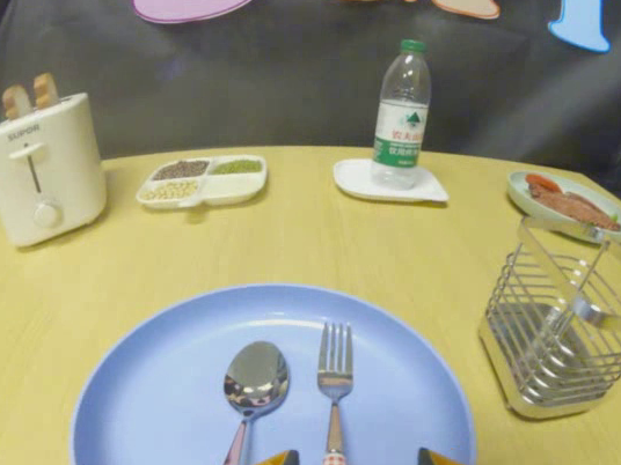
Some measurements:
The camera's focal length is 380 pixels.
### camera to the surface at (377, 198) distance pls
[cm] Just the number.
45.8

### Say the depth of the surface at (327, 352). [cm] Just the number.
22.1

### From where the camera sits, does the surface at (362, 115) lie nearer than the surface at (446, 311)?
No

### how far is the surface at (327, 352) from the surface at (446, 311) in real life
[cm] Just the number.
11.1

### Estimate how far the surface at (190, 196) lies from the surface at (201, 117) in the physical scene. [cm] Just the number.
35.8

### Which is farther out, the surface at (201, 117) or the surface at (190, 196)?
surface at (201, 117)

